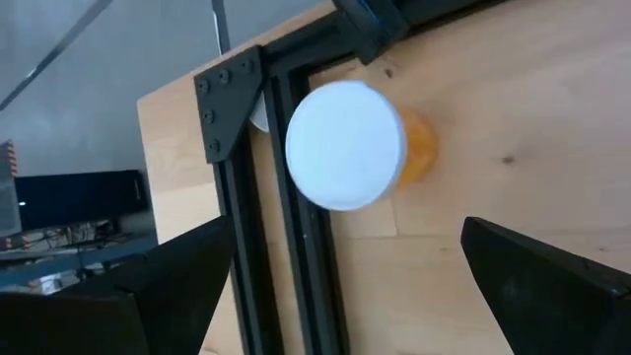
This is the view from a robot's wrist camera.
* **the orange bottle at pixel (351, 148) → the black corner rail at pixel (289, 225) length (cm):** 9.1
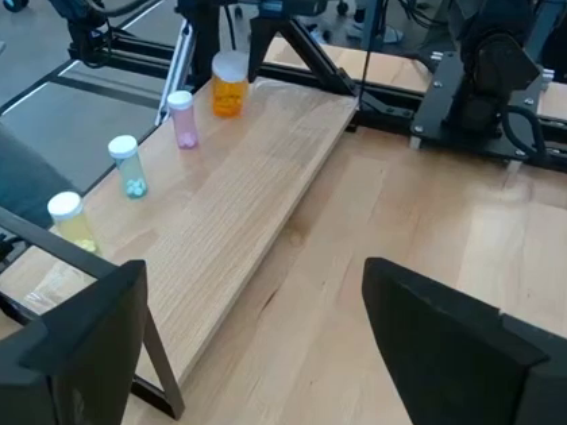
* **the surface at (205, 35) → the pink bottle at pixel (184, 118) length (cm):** 17.3
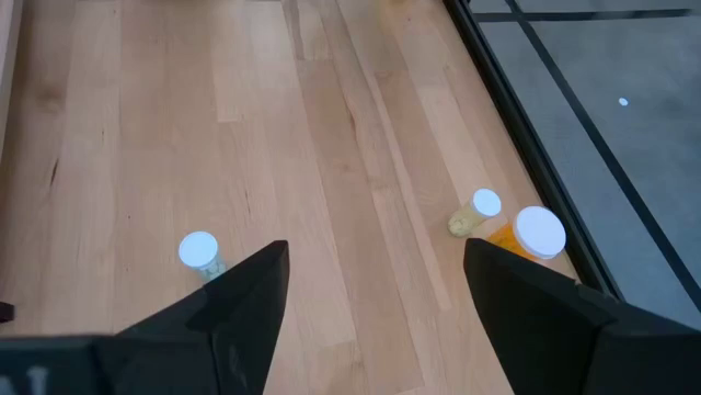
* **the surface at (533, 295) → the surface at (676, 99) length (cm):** 264.3
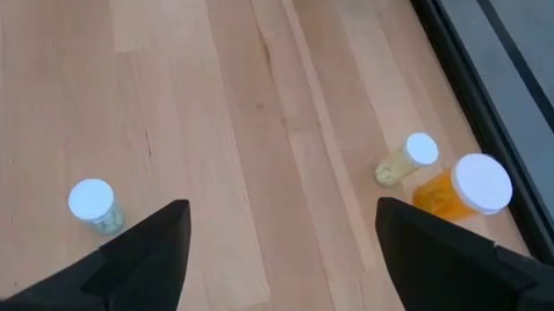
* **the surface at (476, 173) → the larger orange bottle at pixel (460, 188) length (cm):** 2.1
